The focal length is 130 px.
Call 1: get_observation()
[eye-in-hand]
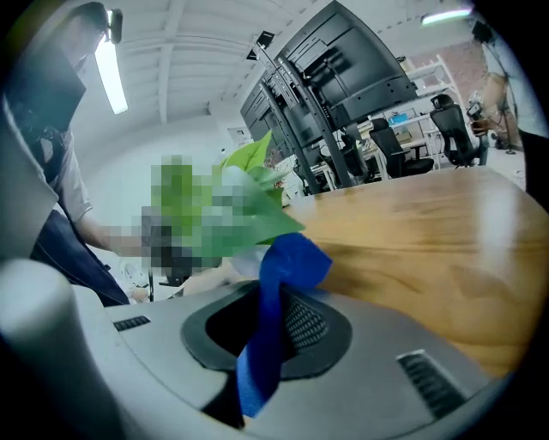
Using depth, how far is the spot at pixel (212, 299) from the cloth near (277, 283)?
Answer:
Approx. 0.051 m.
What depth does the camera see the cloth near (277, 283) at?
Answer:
Approx. 0.098 m.
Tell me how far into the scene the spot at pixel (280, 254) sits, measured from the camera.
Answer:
Approx. 0.106 m.
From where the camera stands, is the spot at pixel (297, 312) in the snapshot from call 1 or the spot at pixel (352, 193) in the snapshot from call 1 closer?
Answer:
The spot at pixel (297, 312) in the snapshot from call 1.
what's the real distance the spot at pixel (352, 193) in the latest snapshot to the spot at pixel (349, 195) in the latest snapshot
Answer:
Approx. 0.015 m.
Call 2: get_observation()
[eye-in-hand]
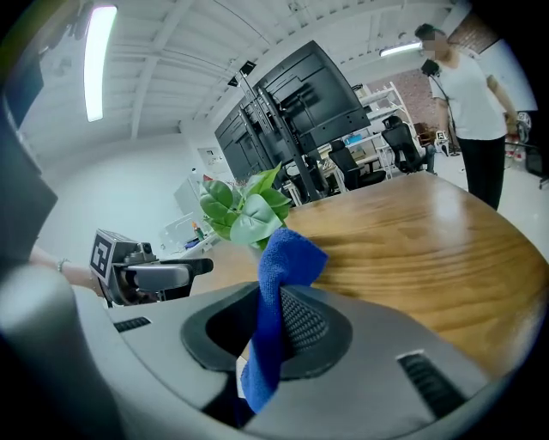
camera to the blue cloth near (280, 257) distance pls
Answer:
Approx. 0.104 m.
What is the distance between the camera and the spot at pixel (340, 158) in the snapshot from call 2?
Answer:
Approx. 1.816 m.
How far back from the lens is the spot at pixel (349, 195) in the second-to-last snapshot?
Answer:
Approx. 0.370 m.
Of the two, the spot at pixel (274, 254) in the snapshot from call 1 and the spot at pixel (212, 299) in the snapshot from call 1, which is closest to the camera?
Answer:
The spot at pixel (212, 299) in the snapshot from call 1.
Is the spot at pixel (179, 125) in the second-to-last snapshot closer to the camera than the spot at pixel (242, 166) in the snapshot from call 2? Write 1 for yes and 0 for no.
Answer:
0
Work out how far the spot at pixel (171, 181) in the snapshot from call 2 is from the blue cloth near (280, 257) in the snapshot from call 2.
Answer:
Approx. 2.208 m.
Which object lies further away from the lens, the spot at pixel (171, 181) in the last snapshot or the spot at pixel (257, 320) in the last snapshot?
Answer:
The spot at pixel (171, 181) in the last snapshot.
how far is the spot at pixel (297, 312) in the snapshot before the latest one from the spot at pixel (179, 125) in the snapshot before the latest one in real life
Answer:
Approx. 2.573 m.
